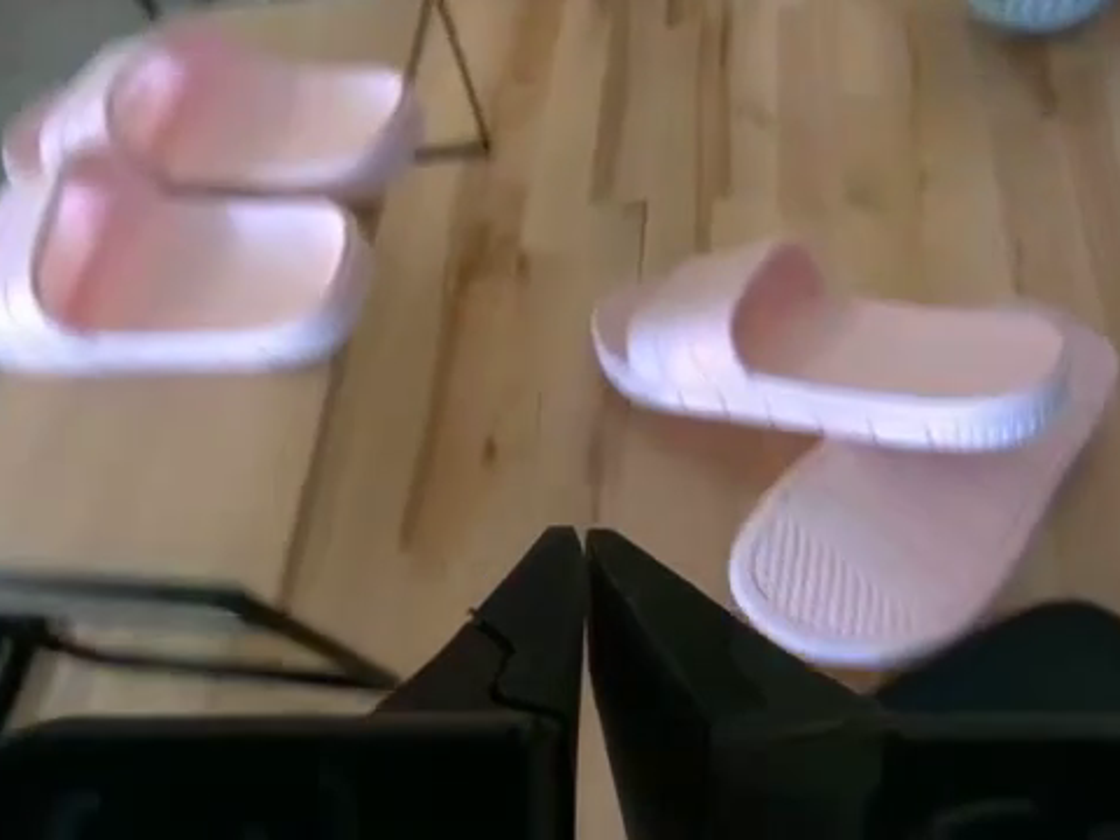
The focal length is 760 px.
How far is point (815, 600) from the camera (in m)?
0.33
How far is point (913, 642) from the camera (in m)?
0.32
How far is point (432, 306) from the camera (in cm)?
52.3
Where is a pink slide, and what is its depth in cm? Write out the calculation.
Position in the image: (731, 346)
Edge pixels: (597, 307), (1063, 379)
Apparent span = √((1063 − 597)² + (379 − 307)²) = 472 px
Actual span ≈ 24.2 cm
Depth = focal length × actual span / apparent span = 760 × 24.2 / 472 = 39.0 cm
